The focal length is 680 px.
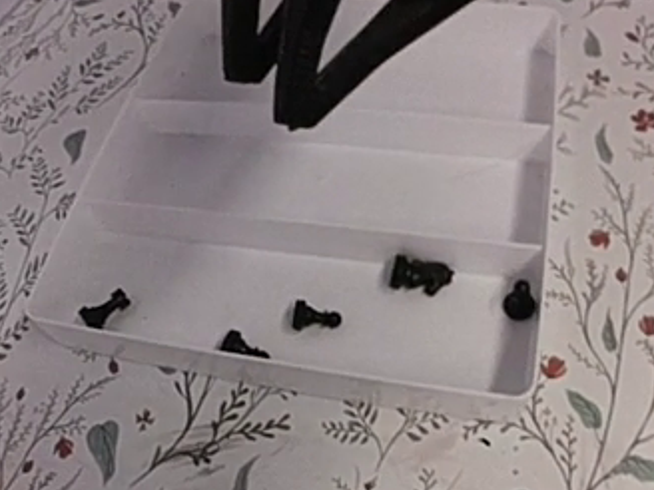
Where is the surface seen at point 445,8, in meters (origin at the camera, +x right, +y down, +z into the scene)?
(0.037, -0.075, 0.204)

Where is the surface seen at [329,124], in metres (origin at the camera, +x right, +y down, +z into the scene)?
(0.001, -0.072, 0.403)

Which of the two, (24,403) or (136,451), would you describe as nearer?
(136,451)

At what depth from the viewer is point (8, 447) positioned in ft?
1.112

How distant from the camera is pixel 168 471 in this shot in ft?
1.045

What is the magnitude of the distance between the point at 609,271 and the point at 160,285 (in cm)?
24.6

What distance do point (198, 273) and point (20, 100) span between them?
25.1 centimetres

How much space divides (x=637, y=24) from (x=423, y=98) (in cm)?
17.5

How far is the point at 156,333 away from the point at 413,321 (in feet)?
0.456

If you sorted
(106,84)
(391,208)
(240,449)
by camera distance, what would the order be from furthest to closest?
(106,84), (391,208), (240,449)

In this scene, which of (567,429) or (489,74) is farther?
(489,74)

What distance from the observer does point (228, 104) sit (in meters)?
0.417

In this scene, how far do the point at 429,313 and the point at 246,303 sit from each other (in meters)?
0.098

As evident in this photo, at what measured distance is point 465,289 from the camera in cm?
34.3

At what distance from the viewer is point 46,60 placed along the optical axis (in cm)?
52.4

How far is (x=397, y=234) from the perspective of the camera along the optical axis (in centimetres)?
33.7

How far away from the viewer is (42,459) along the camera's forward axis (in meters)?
0.332

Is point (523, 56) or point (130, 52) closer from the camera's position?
point (523, 56)

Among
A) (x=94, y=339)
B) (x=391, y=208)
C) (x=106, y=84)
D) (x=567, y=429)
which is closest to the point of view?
(x=567, y=429)

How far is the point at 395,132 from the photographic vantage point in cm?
38.7

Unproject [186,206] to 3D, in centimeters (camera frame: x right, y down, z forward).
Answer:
(-8.4, -2.3, 40.2)

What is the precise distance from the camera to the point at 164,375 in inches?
13.72

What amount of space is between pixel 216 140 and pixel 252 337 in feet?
0.467
